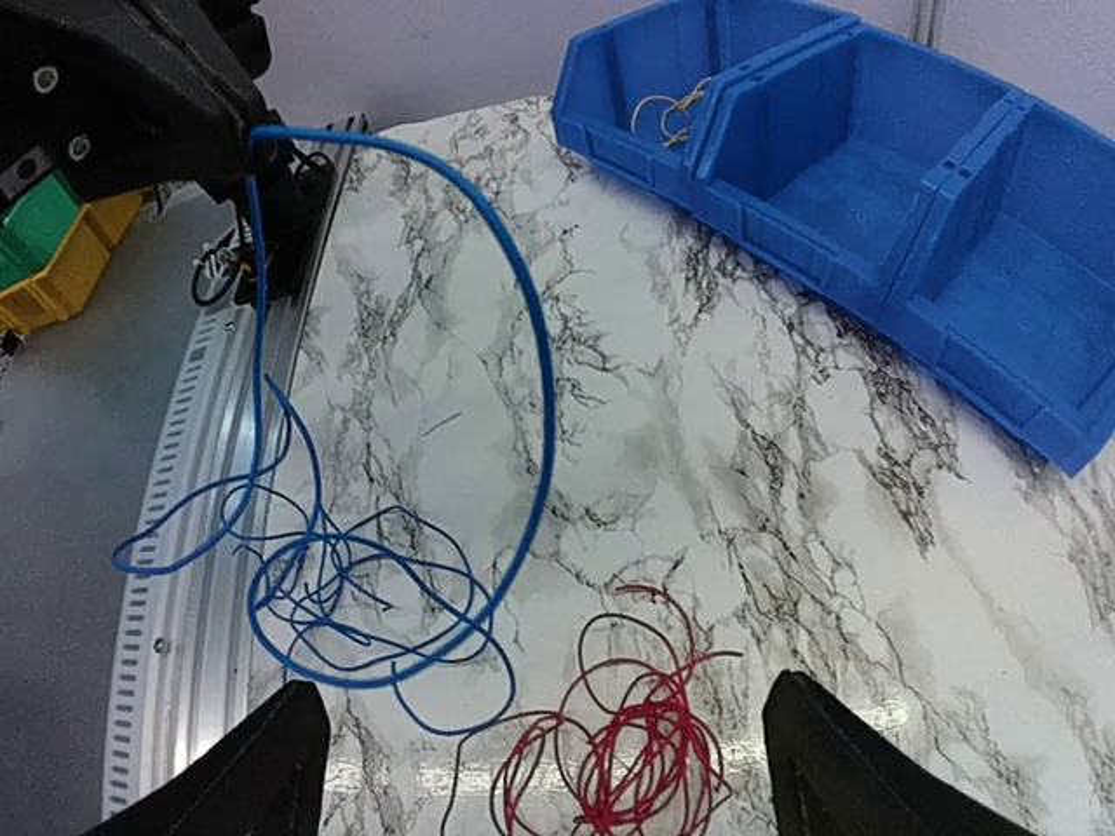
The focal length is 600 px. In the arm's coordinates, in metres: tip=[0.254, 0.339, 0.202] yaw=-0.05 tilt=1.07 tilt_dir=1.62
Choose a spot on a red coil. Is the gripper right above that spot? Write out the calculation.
Red coil: at (671, 782)
Going straight down, the gripper lands at: (622, 755)
Error right in the image ≈ 0.022 m
Error up in the image ≈ -0.015 m
Image right, in the arm's axes = (cos(yaw), sin(yaw)) = (cos(-0.05), sin(-0.05)) = (0.999, -0.050)
Image up, in the arm's axes = (-sin(yaw), cos(yaw)) = (0.050, 0.999)
Move = error right × image right + error up × image up = 0.022 × (0.999, -0.050) + (-0.015) × (0.050, 0.999) = (0.021, -0.016) m
Target = tip + move = (0.254, 0.339) + (0.021, -0.016) = (0.275, 0.323) m
Distance to move = √(0.021² + (-0.016)²) = 0.026 m
Lined up (within 0.02 m)? 0.026 ≥ 0.02, so no
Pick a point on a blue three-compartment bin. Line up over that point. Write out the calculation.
Blue three-compartment bin: at (924, 192)
Going straight down, the gripper lands at: (622, 755)
Error right in the image ≈ 0.194 m
Error up in the image ≈ 0.238 m
Image right, in the arm's axes = (cos(yaw), sin(yaw)) = (cos(-0.05), sin(-0.05)) = (0.999, -0.050)
Image up, in the arm's axes = (-sin(yaw), cos(yaw)) = (0.050, 0.999)
Move = error right × image right + error up × image up = 0.194 × (0.999, -0.050) + 0.238 × (0.050, 0.999) = (0.206, 0.228) m
Target = tip + move = (0.254, 0.339) + (0.206, 0.228) = (0.460, 0.567) m
Distance to move = √(0.206² + 0.228²) = 0.307 m
Lined up to begin with (within 0.02 m)? 0.307 ≥ 0.02, so no
